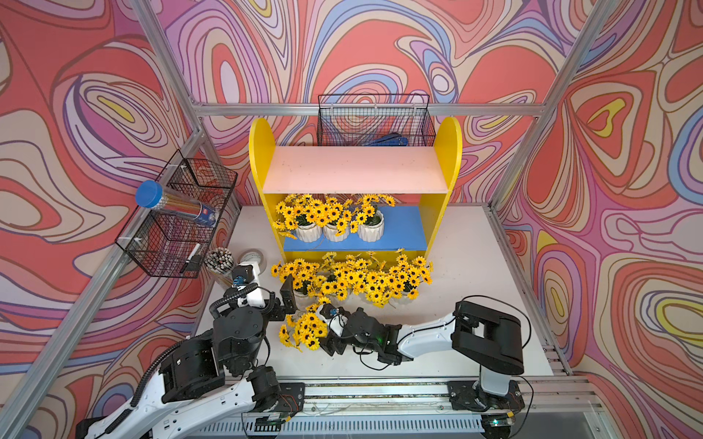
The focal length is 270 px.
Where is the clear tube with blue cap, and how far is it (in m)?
(207, 214), 0.767 m
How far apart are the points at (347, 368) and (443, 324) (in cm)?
40.8
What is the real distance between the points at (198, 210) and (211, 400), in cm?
47.3
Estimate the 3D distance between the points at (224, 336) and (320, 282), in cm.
44.6
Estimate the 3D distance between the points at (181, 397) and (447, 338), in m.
0.446
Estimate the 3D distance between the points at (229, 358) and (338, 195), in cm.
88.2
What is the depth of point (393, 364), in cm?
63.2
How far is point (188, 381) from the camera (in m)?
0.410
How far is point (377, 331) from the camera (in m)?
0.638
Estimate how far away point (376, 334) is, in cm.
63.7
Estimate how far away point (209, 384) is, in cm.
41.7
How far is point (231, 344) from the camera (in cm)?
41.4
